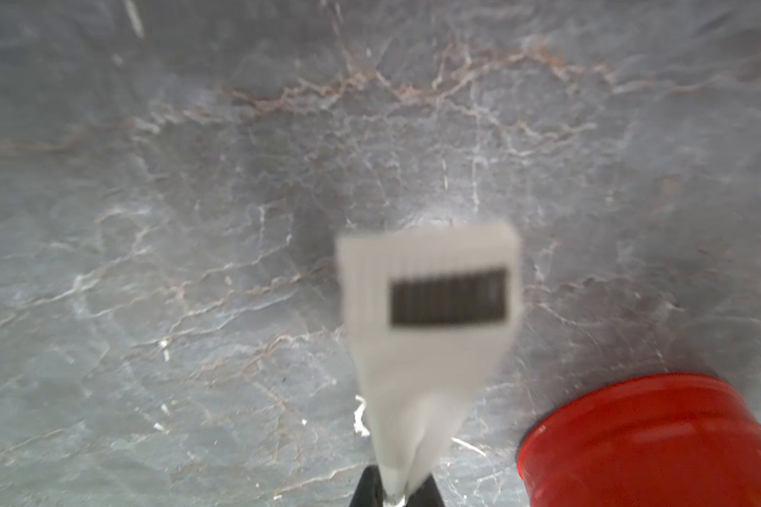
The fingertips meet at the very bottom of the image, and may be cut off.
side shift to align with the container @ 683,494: 3.3 in right.
